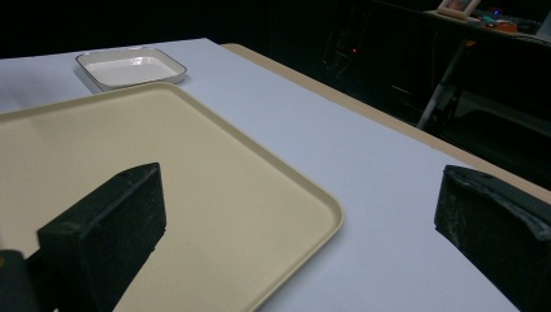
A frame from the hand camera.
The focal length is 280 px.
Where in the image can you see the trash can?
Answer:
Not found.
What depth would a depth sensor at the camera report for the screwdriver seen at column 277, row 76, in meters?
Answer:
No screwdriver in view.
Depth reading at the small metal tray, in meters?
Answer:
Roughly 0.524 metres.
At which pixel can you see a beige tray, and how far away, in meters?
Answer:
column 196, row 170, 0.324 metres
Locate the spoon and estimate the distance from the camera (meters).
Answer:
Not in this picture.
